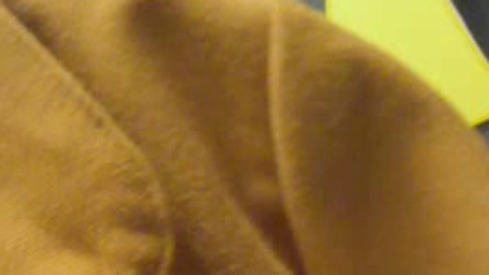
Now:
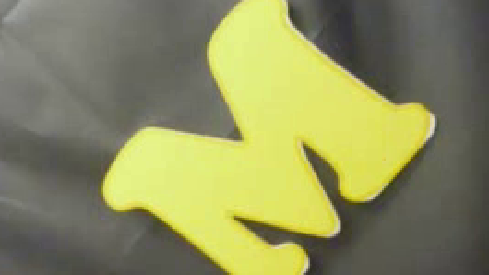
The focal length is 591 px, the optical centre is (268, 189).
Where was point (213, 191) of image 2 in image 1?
hidden
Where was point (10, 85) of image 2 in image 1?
out of view
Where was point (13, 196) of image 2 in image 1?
hidden
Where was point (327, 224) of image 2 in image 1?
hidden
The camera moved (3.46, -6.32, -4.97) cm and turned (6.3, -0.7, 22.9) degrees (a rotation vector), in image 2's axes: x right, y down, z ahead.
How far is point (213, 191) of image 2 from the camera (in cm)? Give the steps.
Match in image 1: hidden, so can't triangulate
Estimated depth: about 74.8 cm
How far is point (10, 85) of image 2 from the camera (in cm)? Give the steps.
Match in image 1: out of view, so can't triangulate
Estimated depth: about 76.6 cm
